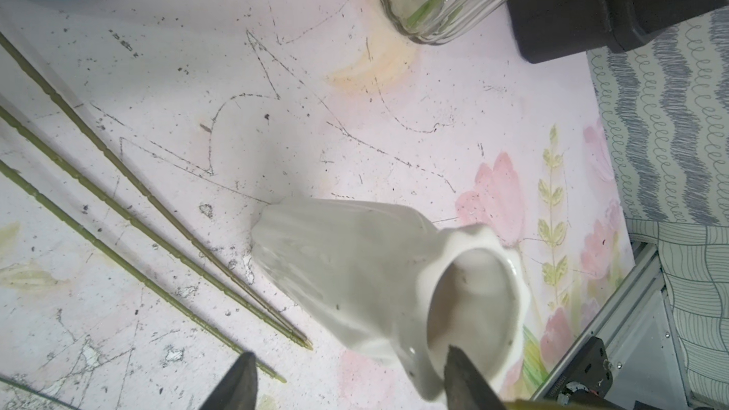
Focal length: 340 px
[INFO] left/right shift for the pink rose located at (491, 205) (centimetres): right by 15.3
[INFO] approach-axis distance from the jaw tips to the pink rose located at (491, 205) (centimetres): 25.7
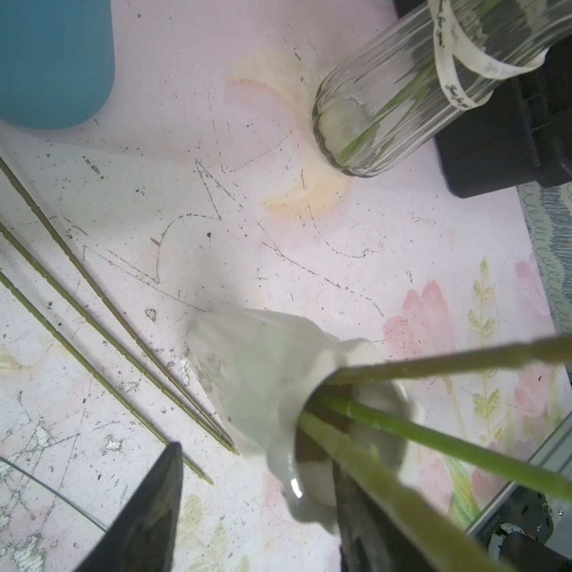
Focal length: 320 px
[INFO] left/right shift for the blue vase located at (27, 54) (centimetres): left by 11.5
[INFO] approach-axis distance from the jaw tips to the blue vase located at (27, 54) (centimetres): 12.8
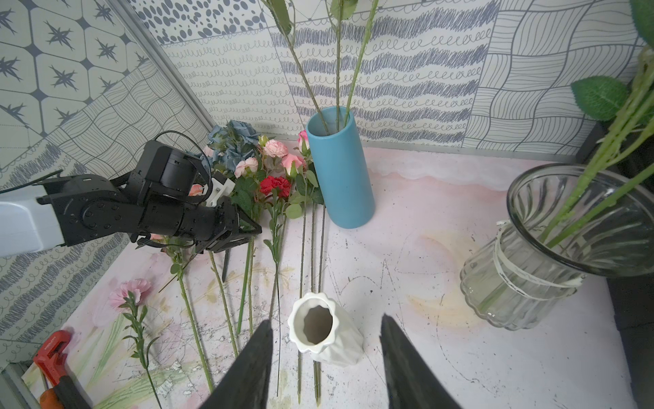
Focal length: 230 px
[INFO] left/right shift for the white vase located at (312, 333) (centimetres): left by 1.4
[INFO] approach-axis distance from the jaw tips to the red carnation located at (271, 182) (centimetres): 40.7
